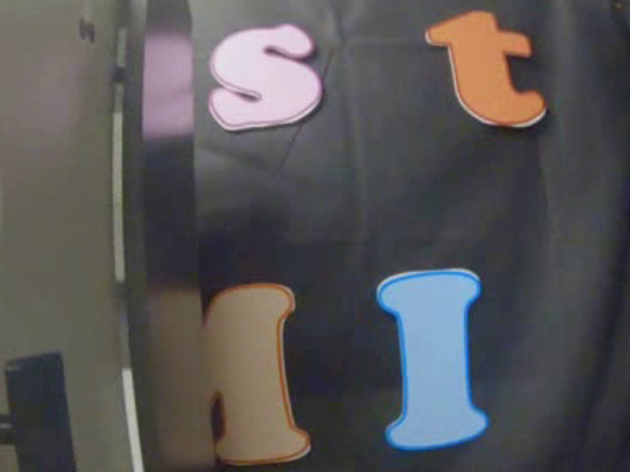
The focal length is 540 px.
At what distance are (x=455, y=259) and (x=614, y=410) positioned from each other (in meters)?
0.432

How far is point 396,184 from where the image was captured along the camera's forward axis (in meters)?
0.839

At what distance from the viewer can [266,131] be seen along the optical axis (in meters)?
0.858

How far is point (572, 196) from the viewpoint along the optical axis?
822 mm

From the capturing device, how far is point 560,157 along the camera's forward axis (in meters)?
0.837

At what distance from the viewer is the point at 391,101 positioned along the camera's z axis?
871mm

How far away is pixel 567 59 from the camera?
2.838 feet

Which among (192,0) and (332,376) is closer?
(332,376)

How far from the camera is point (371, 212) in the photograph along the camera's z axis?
83.2cm

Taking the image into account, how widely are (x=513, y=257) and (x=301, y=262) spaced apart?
348 mm

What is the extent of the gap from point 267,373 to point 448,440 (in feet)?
1.049

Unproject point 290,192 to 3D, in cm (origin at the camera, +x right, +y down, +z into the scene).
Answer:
(-3.9, -8.0, 84.2)

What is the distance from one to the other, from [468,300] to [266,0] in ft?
2.397

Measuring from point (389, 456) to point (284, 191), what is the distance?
517 mm

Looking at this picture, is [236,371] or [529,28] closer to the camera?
[236,371]

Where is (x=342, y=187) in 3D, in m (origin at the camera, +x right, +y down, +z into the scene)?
(0.045, -0.090, 0.842)

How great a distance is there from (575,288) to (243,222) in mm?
561

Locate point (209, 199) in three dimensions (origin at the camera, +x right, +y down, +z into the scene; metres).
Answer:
(-0.170, -0.071, 0.834)

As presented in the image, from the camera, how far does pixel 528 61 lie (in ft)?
2.904

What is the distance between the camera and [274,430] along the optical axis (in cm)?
75.8
